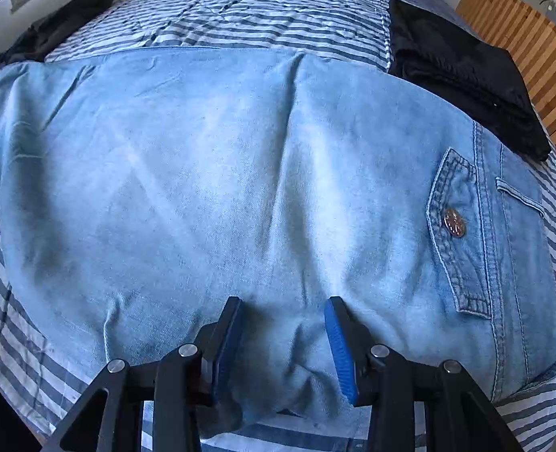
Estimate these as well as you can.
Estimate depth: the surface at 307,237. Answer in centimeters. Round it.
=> around 12 cm
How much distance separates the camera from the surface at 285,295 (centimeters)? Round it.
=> around 11 cm
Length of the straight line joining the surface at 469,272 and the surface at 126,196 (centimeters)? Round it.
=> around 20 cm
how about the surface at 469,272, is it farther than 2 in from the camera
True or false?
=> true
